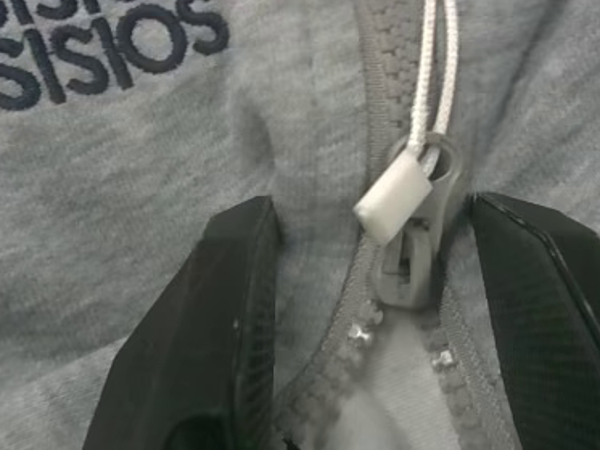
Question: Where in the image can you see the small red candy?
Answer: There isn't a small red candy in this view.

Question: Can you tell how far the spot at pixel (x=198, y=375) is from the camera? (Unit: centimetres)
Answer: 6.7 centimetres

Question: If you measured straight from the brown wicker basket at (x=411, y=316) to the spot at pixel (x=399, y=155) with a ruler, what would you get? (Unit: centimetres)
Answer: This image doesn't seem to have a brown wicker basket in it.

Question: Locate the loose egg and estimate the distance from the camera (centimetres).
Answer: I'd need a view that shows the loose egg, and this one doesn't.

Question: Where in the image do you see the slider, and how far from the camera (in centimetres)?
Answer: (x=414, y=251), 10.3 centimetres

